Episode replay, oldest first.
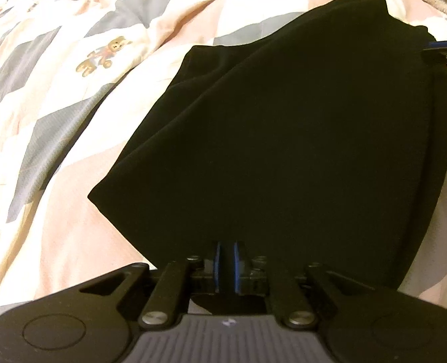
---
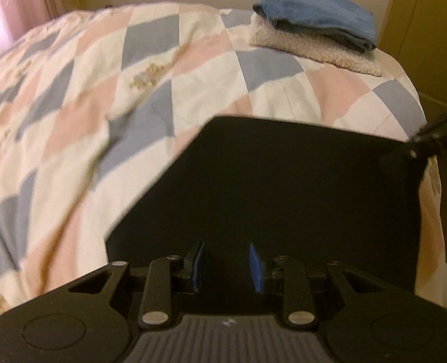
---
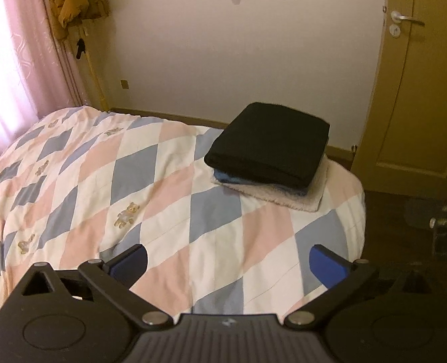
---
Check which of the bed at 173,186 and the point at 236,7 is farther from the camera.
The point at 236,7
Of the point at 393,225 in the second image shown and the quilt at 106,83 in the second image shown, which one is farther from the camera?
The quilt at 106,83 in the second image shown
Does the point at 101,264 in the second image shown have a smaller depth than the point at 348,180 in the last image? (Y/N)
Y
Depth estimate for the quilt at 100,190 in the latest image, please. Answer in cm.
63.5 centimetres
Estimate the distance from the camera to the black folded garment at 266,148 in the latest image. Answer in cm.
53.8 centimetres
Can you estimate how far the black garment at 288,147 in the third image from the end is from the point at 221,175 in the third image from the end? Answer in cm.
5.6 centimetres
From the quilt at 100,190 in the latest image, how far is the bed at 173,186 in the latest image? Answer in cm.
21.2 centimetres
